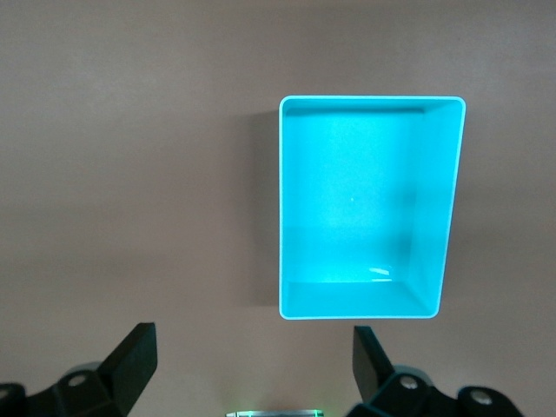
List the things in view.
bin, gripper fingers, partly visible object at the bottom edge
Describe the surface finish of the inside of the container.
smooth, with small shiny highlights
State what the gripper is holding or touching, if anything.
The gripper doesn't appear to be holding or touching anything.
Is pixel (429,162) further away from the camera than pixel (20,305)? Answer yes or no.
No
